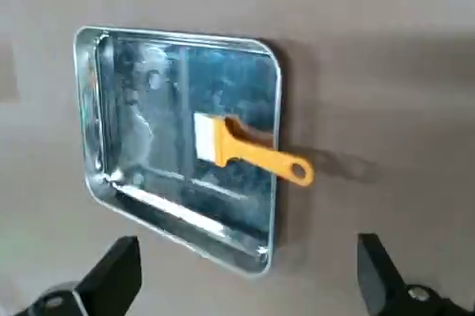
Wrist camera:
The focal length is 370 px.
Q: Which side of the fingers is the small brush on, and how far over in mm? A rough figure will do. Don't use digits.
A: left: thirty-nine millimetres
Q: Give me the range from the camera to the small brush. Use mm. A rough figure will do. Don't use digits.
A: three hundred twenty-seven millimetres
